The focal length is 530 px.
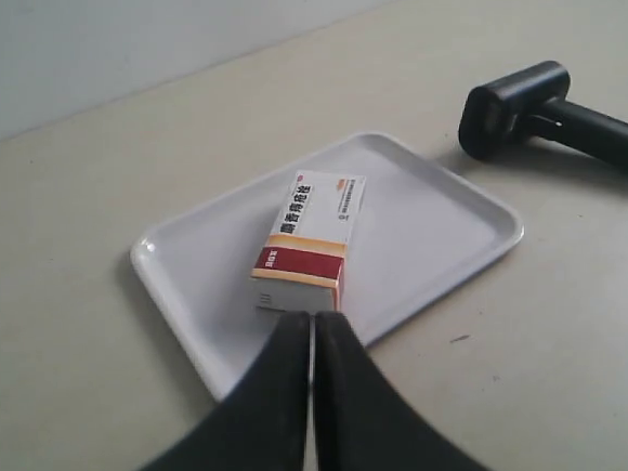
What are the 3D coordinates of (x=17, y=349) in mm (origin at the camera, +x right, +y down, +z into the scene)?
(-200, 76, 367)

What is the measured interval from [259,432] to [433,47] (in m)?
0.652

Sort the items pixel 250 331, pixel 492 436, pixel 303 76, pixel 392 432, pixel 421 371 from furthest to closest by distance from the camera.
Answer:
pixel 303 76, pixel 250 331, pixel 421 371, pixel 492 436, pixel 392 432

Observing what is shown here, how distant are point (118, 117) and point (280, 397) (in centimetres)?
57.5

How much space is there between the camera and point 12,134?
57.4 centimetres

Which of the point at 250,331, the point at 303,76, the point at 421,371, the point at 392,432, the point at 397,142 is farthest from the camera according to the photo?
the point at 303,76

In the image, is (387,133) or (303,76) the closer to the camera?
(387,133)

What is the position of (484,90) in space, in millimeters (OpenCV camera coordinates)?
(142, -121, 441)

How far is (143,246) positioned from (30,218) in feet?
0.427

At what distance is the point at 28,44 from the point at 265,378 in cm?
56.6

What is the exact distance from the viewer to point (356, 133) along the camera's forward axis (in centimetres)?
51.4

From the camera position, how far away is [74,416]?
0.327 metres

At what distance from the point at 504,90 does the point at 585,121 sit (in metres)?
0.070

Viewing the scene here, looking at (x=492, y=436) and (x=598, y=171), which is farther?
(x=598, y=171)

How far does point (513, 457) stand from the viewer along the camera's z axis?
0.288 metres

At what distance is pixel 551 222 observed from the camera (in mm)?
410

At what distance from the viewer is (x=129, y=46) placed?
59.0cm

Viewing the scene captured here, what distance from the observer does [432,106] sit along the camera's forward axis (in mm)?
549

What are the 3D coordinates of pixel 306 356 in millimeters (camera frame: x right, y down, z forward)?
(-1, 22, 98)

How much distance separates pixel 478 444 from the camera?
294 millimetres

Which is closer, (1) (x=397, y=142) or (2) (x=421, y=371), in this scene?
(2) (x=421, y=371)

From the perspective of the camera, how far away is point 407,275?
0.383 meters

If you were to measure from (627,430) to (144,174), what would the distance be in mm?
423
